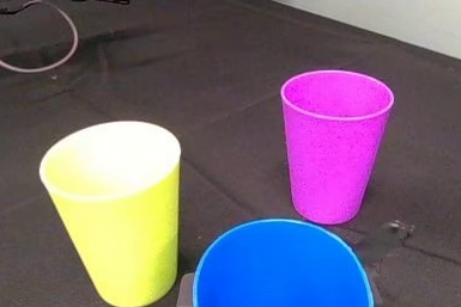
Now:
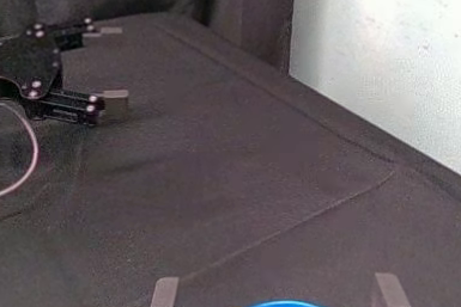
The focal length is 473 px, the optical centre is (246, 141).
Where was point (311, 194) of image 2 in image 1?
[306, 66]
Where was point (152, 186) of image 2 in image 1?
[172, 70]
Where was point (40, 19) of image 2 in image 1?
out of view
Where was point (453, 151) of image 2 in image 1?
hidden
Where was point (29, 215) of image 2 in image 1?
[71, 93]
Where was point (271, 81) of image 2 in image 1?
[256, 4]
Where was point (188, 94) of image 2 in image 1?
[185, 16]
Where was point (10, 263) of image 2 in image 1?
[65, 120]
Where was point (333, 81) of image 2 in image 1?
hidden
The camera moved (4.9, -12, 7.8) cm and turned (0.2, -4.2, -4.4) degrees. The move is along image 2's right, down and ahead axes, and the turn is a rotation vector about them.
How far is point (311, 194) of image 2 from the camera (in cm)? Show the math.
Match in image 1: (306, 66)
Lens distortion: small
Without the rotation = (306, 66) rotated by (-0.2, 4.2, 4.4) degrees = (347, 73)
Disparity in y = 73 − 194 = -121 px
Pixels from centre = 73 − 141 = -68 px
Depth = (focal length × move down − pixels from centre × move ahead) / disparity = (473 × (-12) − (-68) × 7.8) / (-121) = (-5676 − (-530.4)) / (-121) = -5145.6 / (-121) = 42.5 cm
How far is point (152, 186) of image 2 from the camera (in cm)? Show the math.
Match in image 1: (172, 70)
Lens distortion: small
Without the rotation = (172, 70) rotated by (-0.2, 4.2, 4.4) degrees = (213, 68)
Disparity in y = 68 − 186 = -118 px
Pixels from centre = 68 − 141 = -73 px
Depth = (focal length × move down − pixels from centre × move ahead) / disparity = (473 × (-12) − (-73) × 7.8) / (-118) = (-5676 − (-569.4)) / (-118) = -5106.6 / (-118) = 43.3 cm
